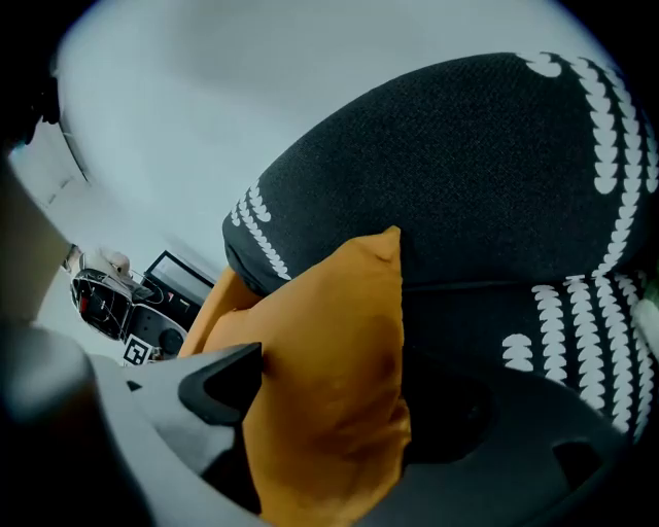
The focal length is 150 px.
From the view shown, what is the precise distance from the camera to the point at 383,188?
0.575 ft

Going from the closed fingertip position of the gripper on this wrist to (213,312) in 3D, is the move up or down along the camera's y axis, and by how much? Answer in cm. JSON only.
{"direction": "down", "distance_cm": 9.8}

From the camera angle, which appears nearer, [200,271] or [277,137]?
[277,137]

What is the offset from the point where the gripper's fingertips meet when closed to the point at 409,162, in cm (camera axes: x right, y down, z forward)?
(9.4, -16.7, 3.6)

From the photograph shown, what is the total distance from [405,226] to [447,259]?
2.99 inches

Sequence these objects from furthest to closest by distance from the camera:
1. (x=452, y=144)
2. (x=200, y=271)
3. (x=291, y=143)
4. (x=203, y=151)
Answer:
(x=200, y=271) → (x=203, y=151) → (x=291, y=143) → (x=452, y=144)

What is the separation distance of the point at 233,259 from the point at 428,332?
57.4 cm

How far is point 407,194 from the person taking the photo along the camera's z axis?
0.165 metres

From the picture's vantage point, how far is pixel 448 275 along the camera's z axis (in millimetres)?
198

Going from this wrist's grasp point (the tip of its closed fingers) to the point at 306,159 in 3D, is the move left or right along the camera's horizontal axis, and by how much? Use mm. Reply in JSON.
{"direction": "left", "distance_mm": 28}

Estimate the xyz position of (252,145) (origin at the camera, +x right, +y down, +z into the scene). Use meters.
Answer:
(-0.150, -0.231, 0.238)

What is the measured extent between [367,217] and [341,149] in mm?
95

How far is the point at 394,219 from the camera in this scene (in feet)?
0.628

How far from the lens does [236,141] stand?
236 millimetres

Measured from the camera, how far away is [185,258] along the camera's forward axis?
1.201 metres

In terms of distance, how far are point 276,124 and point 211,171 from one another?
251 millimetres

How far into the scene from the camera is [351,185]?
191 mm

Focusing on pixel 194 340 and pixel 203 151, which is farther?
pixel 194 340

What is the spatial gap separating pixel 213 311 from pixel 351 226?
49.4cm

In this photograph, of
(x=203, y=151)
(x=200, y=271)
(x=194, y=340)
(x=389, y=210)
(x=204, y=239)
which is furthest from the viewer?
(x=200, y=271)

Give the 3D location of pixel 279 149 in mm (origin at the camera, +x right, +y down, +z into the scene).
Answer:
(-92, -209, 236)

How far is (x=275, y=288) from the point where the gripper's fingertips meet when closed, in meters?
0.414

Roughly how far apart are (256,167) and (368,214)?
25.7cm

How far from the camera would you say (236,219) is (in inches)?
14.43

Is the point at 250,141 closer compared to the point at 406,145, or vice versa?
the point at 406,145

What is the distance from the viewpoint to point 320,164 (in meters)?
0.189

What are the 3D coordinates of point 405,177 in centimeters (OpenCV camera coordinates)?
(8.6, -10.1, 15.5)
